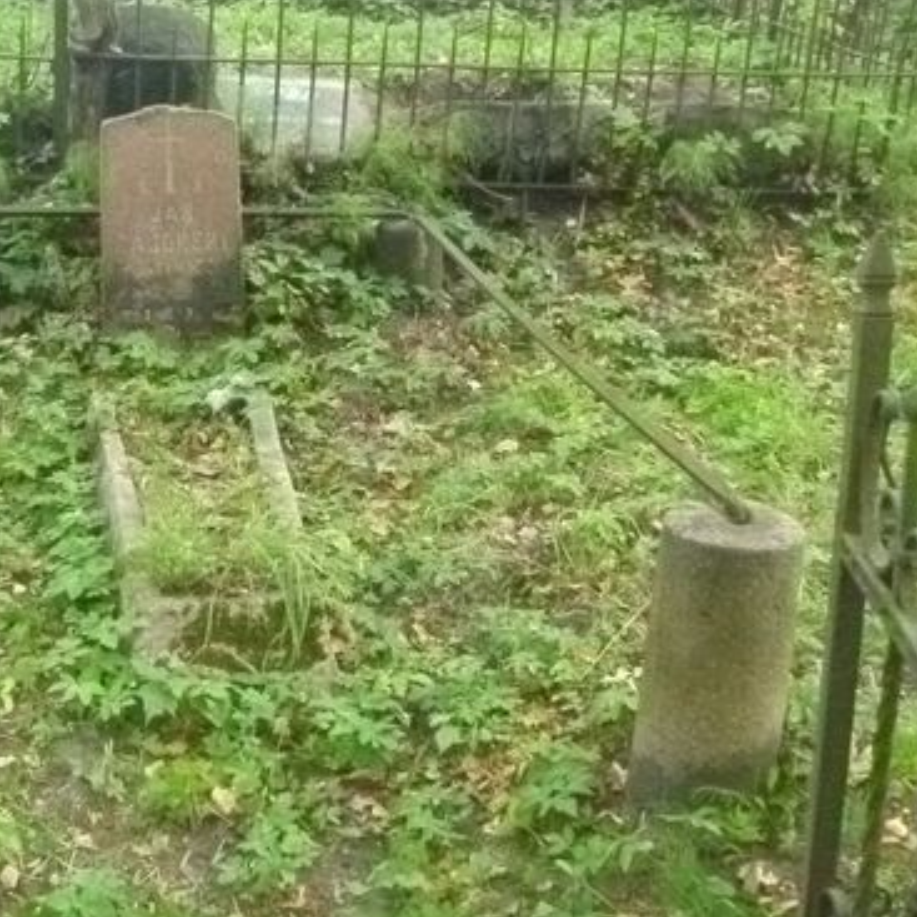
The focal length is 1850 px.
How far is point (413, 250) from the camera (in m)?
7.10
